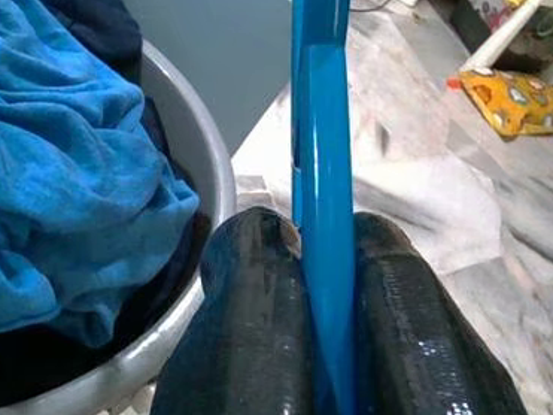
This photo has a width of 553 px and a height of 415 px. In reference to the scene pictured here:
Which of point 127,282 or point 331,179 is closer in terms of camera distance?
point 331,179

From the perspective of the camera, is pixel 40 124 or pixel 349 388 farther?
pixel 40 124

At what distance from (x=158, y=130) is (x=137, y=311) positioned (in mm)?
151

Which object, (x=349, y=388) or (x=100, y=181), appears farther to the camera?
(x=100, y=181)

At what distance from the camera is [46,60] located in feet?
1.015

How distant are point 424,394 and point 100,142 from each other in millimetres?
232

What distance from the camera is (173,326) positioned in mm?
274

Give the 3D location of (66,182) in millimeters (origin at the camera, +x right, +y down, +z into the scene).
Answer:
(-80, -9, 230)

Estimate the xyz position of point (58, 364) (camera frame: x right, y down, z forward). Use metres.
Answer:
(-0.091, 0.066, 0.251)

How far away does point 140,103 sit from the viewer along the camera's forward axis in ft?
1.121

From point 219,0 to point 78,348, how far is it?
0.942 feet

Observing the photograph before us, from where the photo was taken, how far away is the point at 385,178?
1.401 m

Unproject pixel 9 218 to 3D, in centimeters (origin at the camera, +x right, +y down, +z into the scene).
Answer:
(-9.7, 0.4, 21.8)

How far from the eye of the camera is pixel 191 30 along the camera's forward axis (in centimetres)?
46.1

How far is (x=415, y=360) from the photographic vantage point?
0.207 feet

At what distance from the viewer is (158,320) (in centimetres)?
28.7

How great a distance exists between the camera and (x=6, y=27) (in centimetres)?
30.1

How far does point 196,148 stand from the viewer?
15.46 inches

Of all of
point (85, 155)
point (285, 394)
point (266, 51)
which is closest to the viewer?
point (285, 394)

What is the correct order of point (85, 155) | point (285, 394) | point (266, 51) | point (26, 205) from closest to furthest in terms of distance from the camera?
1. point (285, 394)
2. point (26, 205)
3. point (85, 155)
4. point (266, 51)

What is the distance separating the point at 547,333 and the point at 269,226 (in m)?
1.376

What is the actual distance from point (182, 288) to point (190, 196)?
0.050 metres

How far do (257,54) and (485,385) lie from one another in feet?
1.411
